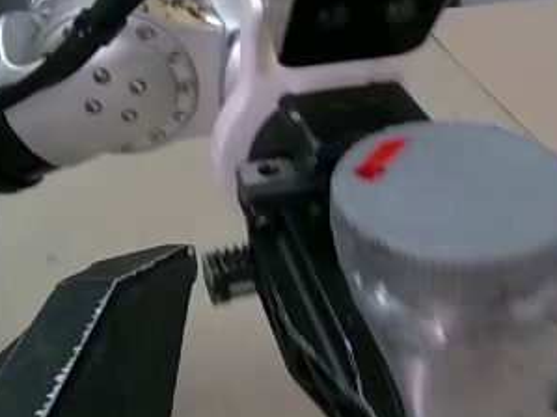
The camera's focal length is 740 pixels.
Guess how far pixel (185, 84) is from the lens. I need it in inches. 10.3
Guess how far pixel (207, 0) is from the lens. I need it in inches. 10.0
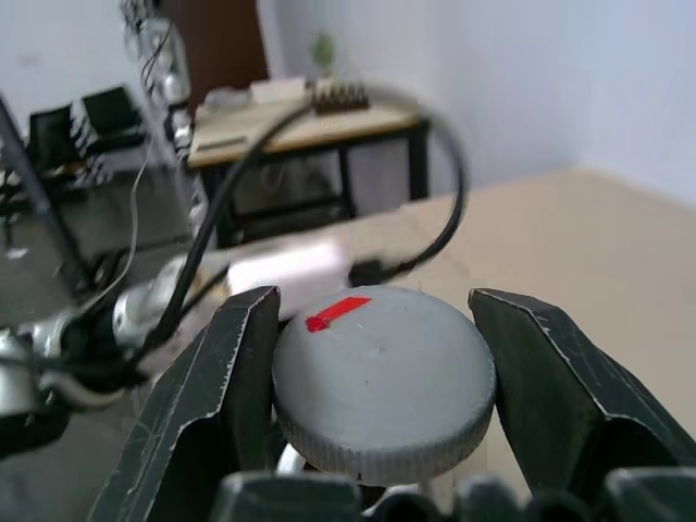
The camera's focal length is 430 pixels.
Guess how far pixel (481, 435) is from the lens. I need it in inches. 3.1
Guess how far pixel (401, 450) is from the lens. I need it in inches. 2.7
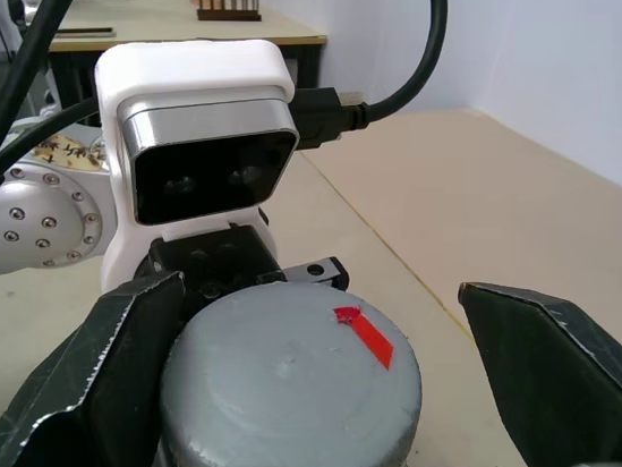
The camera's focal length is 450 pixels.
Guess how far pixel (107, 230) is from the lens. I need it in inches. 8.0
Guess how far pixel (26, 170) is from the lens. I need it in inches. 7.0
